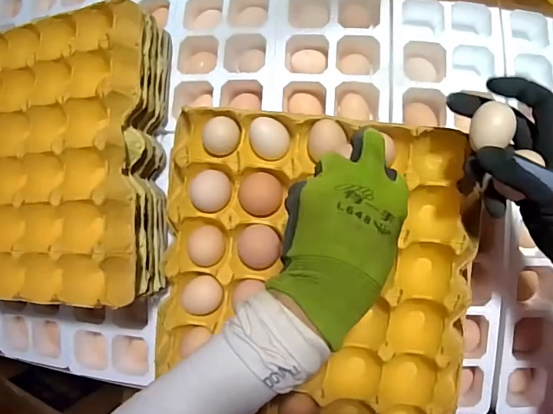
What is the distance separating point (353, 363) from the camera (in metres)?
0.42

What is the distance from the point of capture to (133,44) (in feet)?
1.39

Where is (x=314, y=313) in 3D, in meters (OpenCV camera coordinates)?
(0.023, 0.066, 0.285)

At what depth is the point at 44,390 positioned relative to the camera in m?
1.18

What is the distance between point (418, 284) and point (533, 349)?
0.20 metres

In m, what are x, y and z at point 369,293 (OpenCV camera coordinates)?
(0.060, 0.057, 0.300)

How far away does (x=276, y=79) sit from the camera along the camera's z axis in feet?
1.65

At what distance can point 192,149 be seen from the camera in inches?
16.81

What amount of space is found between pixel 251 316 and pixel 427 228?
0.20 m

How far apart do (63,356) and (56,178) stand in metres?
0.25

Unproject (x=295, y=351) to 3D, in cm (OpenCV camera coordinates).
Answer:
(1.1, 8.8, 27.8)

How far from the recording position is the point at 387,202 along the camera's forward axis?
1.019 feet

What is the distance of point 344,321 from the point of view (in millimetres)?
292

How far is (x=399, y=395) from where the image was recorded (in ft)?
1.29

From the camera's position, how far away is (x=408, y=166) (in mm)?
395
